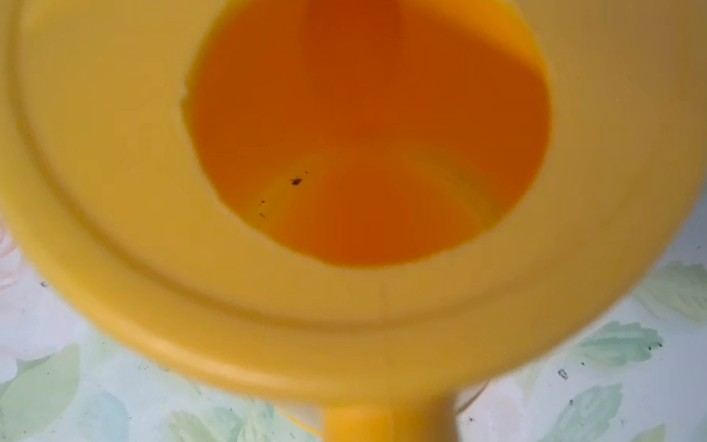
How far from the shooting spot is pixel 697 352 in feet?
0.853

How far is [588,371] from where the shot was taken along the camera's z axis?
264 millimetres

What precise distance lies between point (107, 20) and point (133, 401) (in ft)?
0.840

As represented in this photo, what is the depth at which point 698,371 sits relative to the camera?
0.853ft

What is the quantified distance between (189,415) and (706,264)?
0.277m

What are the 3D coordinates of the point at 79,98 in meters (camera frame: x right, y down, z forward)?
(-0.031, -0.013, 0.060)

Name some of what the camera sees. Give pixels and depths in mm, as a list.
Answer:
- can [125, 65]: 60 mm

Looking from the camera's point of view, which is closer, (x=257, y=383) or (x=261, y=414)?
(x=257, y=383)

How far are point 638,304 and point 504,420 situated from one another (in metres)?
0.089

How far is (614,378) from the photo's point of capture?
10.35 inches

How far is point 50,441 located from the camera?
0.927 ft

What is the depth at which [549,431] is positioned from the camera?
0.871ft

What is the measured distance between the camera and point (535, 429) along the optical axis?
0.266 metres

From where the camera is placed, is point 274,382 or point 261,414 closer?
point 274,382

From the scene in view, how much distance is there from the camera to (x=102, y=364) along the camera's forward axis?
28.0 cm

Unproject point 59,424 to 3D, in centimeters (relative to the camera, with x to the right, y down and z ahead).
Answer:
(-14.9, 9.5, 28.2)

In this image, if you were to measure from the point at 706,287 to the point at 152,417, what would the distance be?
293 mm
